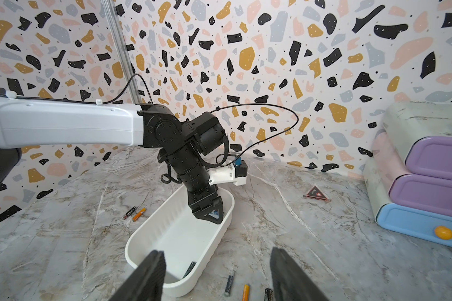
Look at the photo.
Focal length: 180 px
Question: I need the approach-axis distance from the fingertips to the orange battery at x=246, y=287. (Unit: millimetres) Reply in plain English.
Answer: The approach depth from the fingertips to the orange battery at x=246, y=287 is about 141 mm.

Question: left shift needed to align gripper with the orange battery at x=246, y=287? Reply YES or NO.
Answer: NO.

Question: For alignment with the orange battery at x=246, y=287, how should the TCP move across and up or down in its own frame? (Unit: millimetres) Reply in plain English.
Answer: The alignment correction needed for the orange battery at x=246, y=287 in the gripper's frame is 51 mm to the right and 273 mm down.

